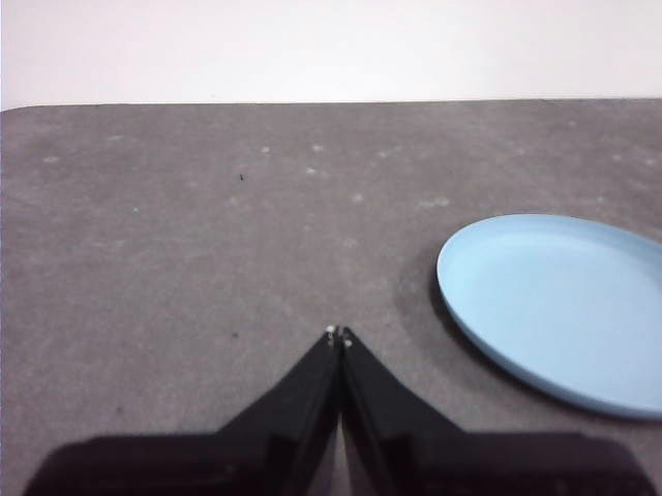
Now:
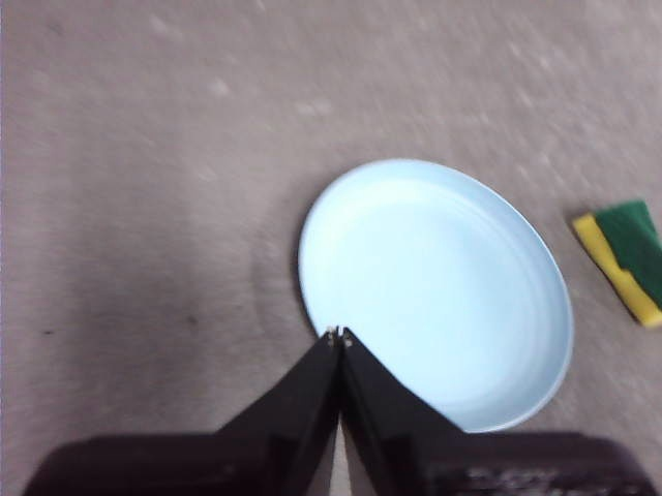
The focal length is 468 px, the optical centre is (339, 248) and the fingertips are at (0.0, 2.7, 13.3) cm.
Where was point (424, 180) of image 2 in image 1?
[544, 230]
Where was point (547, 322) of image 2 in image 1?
out of view
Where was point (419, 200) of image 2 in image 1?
[546, 248]
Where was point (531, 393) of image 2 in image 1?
out of view
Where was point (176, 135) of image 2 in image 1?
[326, 224]
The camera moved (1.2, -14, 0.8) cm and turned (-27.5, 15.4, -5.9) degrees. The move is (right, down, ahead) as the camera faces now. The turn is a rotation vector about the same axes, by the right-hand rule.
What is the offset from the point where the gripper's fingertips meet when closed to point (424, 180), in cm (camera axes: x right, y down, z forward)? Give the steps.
Match in image 1: (544, 230)
Lens distortion: small
Corrected for the turn = (544, 230) rotated by (27.5, -15.4, 5.9) degrees = (435, 10)
Parallax in y = 10 - 180 = -170 px
Pixels from centre = 10 - 248 = -238 px
Depth = (focal length × move down - pixels from centre × move ahead) / parallax = (468 × (-14) - (-238) × 0.8) / (-170) = (-6552 - (-190.4)) / (-170) = -6361.6 / (-170) = 37.4 cm
Right of the camera = (x - centre x) × depth / focal length = (424 - 339) × 37.4 / 468 = 6.8 cm
Down from the camera = (y - centre y) × depth / focal length = (180 - 248) × 37.4 / 468 = -5.4 cm
Offset = (right, down, depth) - fingertips = (6.8, -5.4, 37.4) - (0.0, 2.7, 13.3) = (6.8, -8.1, 24.1) cm
Is that point where the fingertips would close? no
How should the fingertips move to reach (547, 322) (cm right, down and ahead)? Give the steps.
Match in image 1: out of view, so can't triangulate
Depth by eye ≈ 34.9 cm
Right of the camera = (x - centre x) × depth / focal length = (547 - 339) × 34.9 / 468 = 15.5 cm
Down from the camera = (y - centre y) × depth / focal length = (322 - 248) × 34.9 / 468 = 5.5 cm
Offset = (right, down, depth) - fingertips = (15.5, 5.5, 34.9) - (0.0, 2.7, 13.3) = (15.5, 2.8, 21.6) cm
Is that point where the fingertips would close? no
